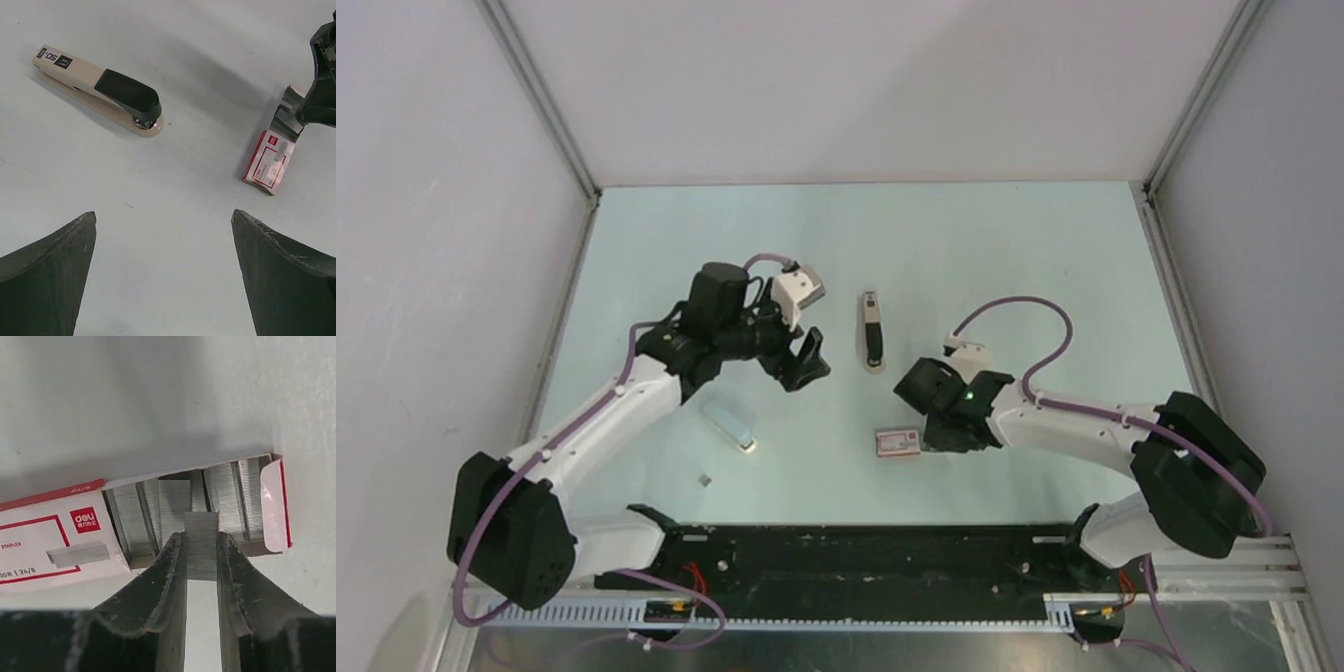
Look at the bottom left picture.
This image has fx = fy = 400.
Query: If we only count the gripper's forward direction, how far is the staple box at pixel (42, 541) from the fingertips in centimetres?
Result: 0.7 cm
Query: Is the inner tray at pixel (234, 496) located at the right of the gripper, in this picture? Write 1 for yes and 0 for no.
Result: 1
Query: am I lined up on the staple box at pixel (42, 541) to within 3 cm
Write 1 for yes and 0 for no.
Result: 0
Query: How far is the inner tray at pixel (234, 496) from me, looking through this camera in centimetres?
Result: 16.1 cm
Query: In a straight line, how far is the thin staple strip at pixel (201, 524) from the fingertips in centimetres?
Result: 0.7 cm
